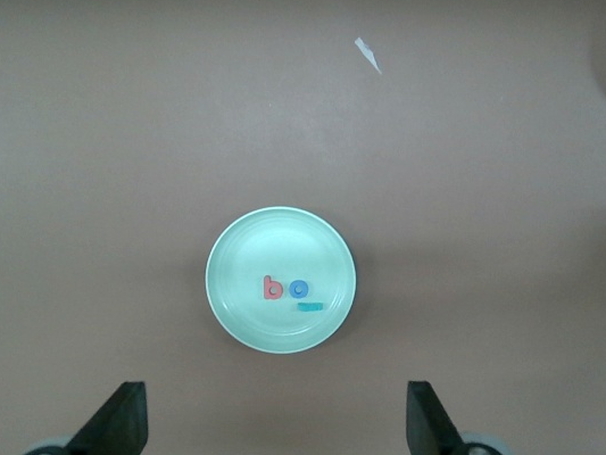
Is the green plate at (233,242) left or right of the gripper, and by how much?
Answer: Left: 9 centimetres.
How far does the hand have to reach forward to get level with the green plate at (233,242)?
Answer: Around 43 centimetres.
